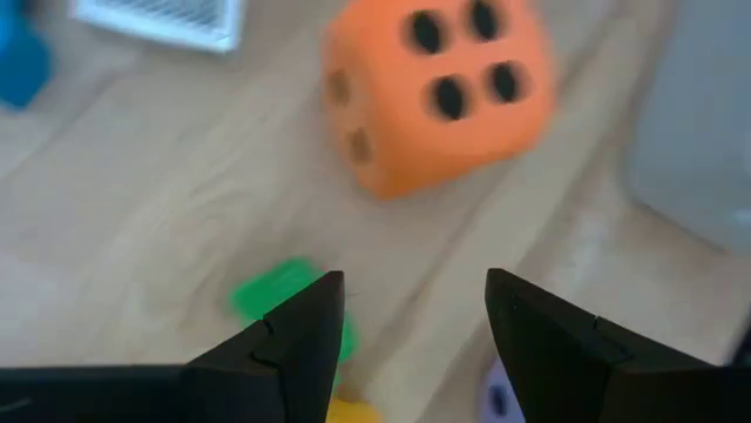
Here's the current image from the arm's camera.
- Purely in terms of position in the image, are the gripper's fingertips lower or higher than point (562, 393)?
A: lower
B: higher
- B
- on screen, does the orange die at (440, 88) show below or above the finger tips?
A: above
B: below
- A
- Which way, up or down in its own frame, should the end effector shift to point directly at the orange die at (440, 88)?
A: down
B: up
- B
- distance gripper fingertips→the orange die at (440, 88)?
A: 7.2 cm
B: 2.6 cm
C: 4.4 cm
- A
